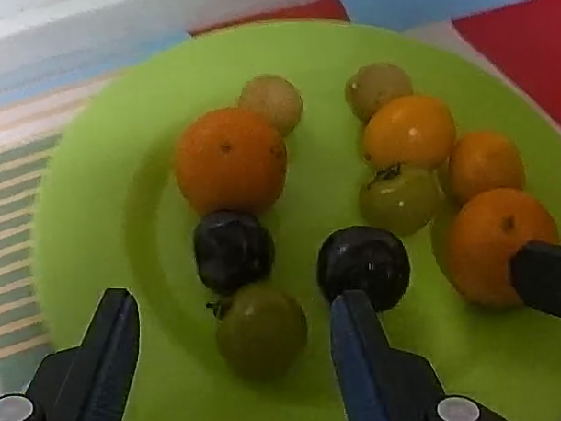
- Ignore everything else; how wide is the green fruit?
A) 12 mm
B) 27 mm
C) 58 mm
- B
- Let me check the distance from the green fruit at x=262, y=331 to the dark plum at x=363, y=269.
A) 11 mm
B) 17 mm
C) 38 mm
D) 25 mm
- C
